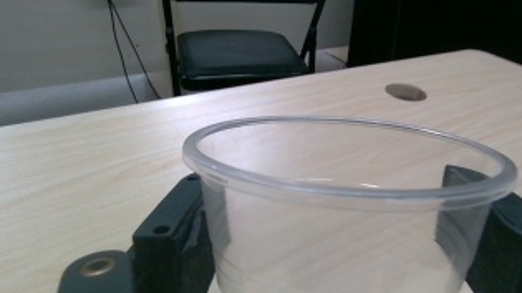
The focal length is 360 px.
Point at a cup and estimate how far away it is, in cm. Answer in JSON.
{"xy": [343, 247], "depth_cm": 6.1}
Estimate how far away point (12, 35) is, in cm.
107.5
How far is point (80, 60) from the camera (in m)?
1.190
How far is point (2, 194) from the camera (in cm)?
23.6
